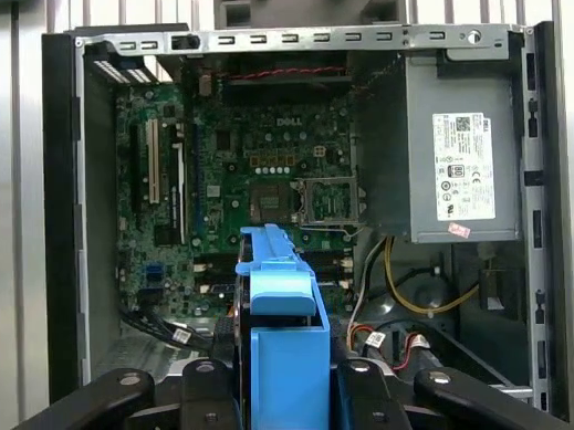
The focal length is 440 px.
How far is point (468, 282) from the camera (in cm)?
43.0
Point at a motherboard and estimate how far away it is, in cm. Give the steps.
Location: (210, 165)
Edges: (118, 198), (359, 194)
Apparent size = √((359 − 118)² + (198 − 194)²) = 241 px
Actual size ≈ 24.5 cm
Distance = focal length × actual size / apparent size = 440 × 24.5 / 241 = 44.7 cm
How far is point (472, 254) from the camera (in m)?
0.409
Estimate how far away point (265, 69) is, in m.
0.320
